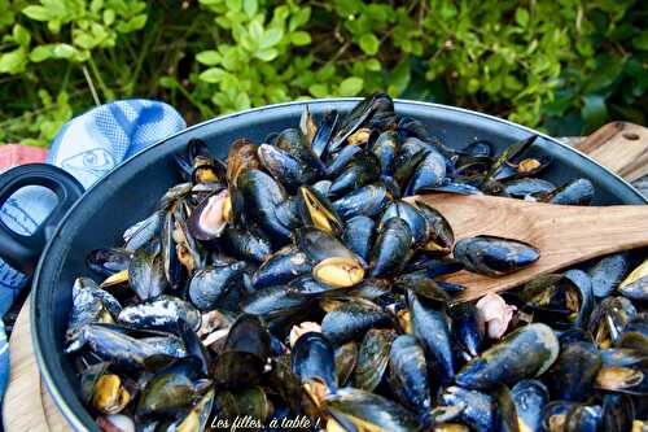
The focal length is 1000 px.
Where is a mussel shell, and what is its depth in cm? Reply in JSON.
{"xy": [512, 358], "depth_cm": 50.3}
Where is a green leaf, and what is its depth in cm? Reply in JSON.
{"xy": [52, 52], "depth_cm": 82.9}
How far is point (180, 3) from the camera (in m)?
1.04
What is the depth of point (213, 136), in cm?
63.9
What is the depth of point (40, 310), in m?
0.53
